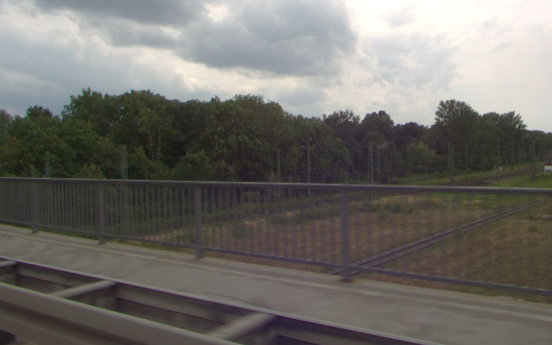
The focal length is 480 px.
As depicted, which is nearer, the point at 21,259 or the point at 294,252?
the point at 21,259

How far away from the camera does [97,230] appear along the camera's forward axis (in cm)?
838

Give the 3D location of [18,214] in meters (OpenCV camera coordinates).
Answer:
(-5.02, 0.80, 10.46)

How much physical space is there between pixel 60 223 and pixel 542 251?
4643 cm

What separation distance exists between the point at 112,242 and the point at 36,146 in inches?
3365

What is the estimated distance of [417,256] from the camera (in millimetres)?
45225

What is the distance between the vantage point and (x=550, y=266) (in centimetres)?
3838

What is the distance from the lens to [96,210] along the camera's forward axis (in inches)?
331

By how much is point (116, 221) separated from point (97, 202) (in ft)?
2.44

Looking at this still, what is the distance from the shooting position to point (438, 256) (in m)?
43.6

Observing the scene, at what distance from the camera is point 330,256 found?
151 ft

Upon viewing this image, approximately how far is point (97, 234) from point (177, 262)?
39523 millimetres

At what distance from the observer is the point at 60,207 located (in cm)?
927

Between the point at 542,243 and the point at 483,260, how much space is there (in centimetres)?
1200

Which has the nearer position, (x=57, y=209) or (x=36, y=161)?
(x=57, y=209)

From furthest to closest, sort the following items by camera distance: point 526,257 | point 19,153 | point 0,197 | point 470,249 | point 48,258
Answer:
point 19,153, point 470,249, point 526,257, point 0,197, point 48,258

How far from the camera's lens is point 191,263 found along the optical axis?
152 feet

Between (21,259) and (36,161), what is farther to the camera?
(36,161)

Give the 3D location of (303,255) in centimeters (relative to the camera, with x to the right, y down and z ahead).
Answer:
(283, 783, 4772)

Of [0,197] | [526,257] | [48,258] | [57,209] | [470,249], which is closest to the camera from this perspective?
[48,258]

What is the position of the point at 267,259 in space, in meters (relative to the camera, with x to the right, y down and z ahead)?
(-0.64, 7.93, 46.70)

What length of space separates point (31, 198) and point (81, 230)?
6.57 ft

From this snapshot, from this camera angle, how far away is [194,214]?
260 inches
